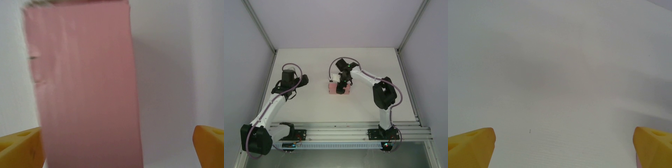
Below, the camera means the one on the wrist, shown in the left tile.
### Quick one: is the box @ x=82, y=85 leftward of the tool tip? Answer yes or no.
Yes

